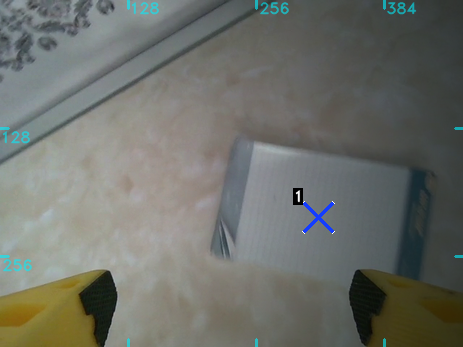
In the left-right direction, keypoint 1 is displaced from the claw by 7 cm right.
